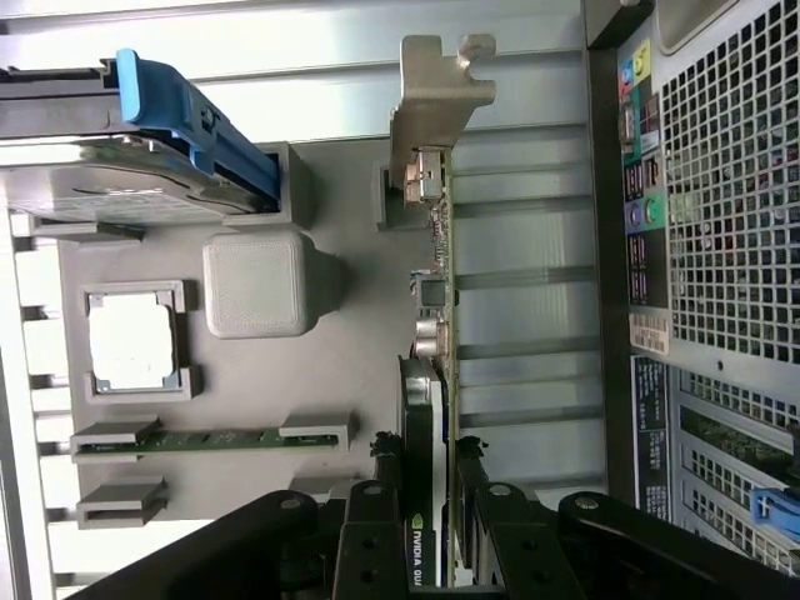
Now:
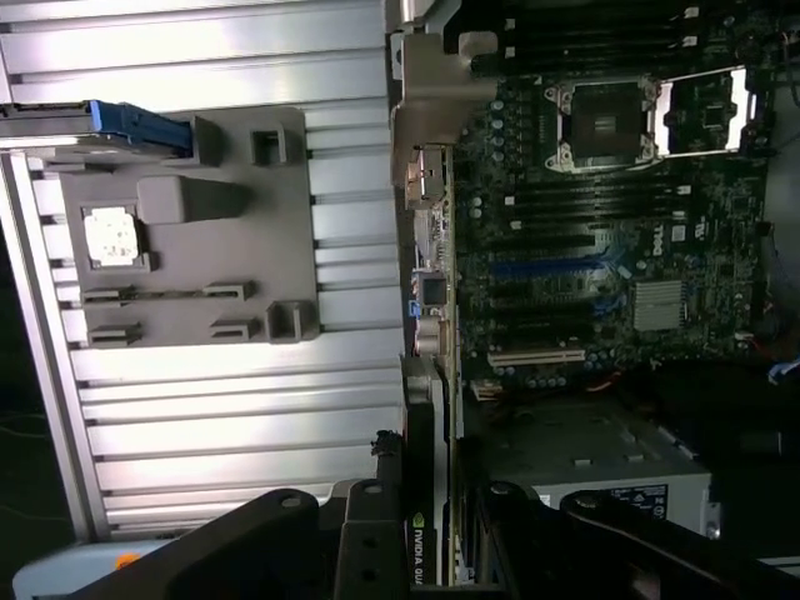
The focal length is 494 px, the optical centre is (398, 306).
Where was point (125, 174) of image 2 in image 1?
[161, 242]
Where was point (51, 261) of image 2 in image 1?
[33, 379]
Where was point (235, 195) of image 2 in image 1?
[337, 274]
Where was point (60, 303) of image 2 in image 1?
[40, 445]
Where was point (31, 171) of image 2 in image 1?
[16, 238]
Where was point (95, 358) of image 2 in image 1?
[88, 534]
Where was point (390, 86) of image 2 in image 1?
[596, 104]
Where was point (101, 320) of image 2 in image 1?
[104, 478]
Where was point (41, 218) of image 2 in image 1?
[24, 310]
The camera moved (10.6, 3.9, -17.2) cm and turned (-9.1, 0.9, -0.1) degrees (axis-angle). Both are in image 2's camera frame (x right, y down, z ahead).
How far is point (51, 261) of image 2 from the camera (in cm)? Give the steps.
Match in image 1: (33, 379)
Lens distortion: small
Corrected for the turn = (33, 379) rotated by (9.1, -0.9, 0.1) degrees = (25, 300)
Disparity in y = 300 - 261 = 39 px
Pixels from centre = 300 - 306 = -6 px
Depth = (focal length * move down - pixels from centre * move ahead) / disparity = (494 * 3.9 - (-6) * (-17.2)) / 39 = (1926.6 - 103.2) / 39 = 1823.4 / 39 = 46.8 cm
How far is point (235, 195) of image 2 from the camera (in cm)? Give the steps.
Match in image 1: (337, 274)
Lens distortion: small
Corrected for the turn = (337, 274) rotated by (9.1, -0.9, 0.1) degrees = (328, 193)
Disparity in x = 328 - 235 = 93 px
Pixels from centre = 328 - 398 = -70 px
Depth = (focal length * move right - pixels from centre * move ahead) / disparity = (494 * 10.6 - (-70) * (-17.2)) / 93 = (5236.4 - 1204) / 93 = 4032.4 / 93 = 43.4 cm
